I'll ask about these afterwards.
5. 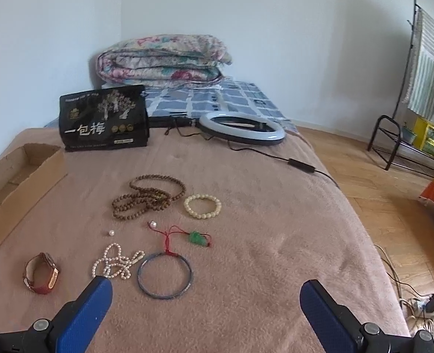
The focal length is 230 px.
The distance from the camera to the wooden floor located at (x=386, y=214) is 967 millimeters.
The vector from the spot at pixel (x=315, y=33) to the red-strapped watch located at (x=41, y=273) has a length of 2018 millimeters.
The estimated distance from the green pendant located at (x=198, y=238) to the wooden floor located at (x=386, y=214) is 1160 millimeters.
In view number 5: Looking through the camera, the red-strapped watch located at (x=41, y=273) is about 222 millimeters away.
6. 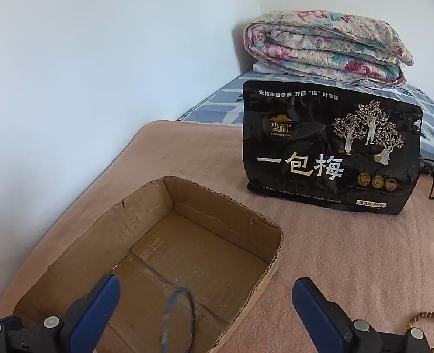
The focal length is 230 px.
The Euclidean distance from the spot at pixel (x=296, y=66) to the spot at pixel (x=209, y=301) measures 961 millimeters.
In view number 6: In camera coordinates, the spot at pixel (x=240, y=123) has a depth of 528 millimeters.
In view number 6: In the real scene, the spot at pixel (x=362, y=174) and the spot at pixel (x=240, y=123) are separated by 335 millimeters, point to point.
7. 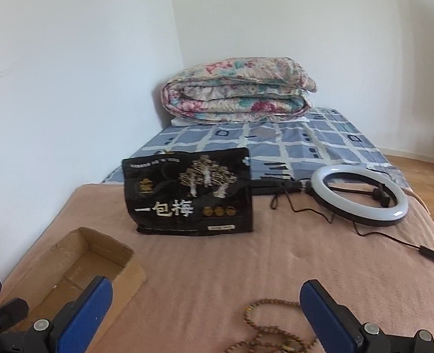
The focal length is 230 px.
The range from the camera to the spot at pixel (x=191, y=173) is 388 millimeters.
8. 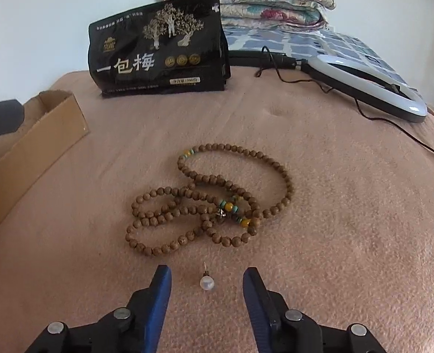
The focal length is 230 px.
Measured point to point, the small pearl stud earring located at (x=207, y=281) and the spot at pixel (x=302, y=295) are 61 millimeters apart.
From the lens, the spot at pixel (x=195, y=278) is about 134 millimeters away.
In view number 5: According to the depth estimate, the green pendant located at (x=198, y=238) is 306 millimeters from the camera.
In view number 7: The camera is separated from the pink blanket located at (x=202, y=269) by 337 millimeters.
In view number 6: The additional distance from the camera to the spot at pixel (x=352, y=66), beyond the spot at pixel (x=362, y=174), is 509 millimeters.
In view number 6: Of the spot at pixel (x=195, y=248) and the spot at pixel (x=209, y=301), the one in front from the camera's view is the spot at pixel (x=209, y=301).
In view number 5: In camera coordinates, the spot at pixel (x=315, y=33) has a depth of 1402 millimeters.
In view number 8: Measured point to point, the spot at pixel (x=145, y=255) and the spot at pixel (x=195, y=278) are 40 millimeters apart.
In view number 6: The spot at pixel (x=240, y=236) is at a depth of 232 millimeters.
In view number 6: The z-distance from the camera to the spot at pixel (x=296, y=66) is 858 millimeters.
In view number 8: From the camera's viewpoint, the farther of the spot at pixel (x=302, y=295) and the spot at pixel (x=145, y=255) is the spot at pixel (x=145, y=255).
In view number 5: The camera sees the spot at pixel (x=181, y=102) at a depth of 960 millimeters.
